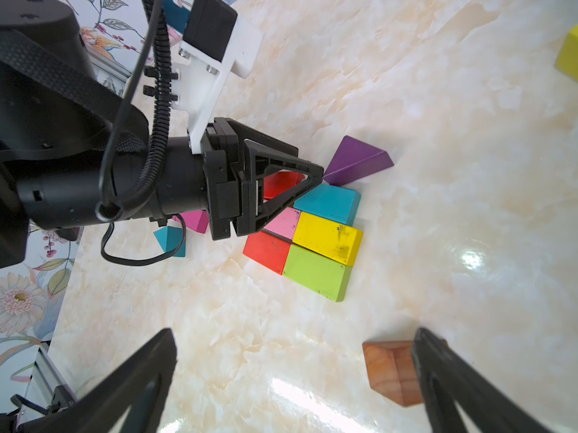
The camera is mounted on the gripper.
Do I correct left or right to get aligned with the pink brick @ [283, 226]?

Left, that's it.

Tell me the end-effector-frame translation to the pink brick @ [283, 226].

Using the gripper's own axes, the move from the fingertips to the pink brick @ [283, 226] is 1.2 cm to the left, 4.0 cm down and 15.3 cm forward.

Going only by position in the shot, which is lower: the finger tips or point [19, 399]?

Point [19, 399] is lower in the shot.

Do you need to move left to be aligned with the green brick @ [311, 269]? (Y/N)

N.

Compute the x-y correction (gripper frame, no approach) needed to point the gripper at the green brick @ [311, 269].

Go 1.6 cm to the right and 5.8 cm down.

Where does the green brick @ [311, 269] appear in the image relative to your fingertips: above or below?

The green brick @ [311, 269] appears above the fingertips in the image.

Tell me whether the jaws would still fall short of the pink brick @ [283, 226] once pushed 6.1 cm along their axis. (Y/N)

Y.

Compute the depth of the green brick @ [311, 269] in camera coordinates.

22.2 cm from the camera.

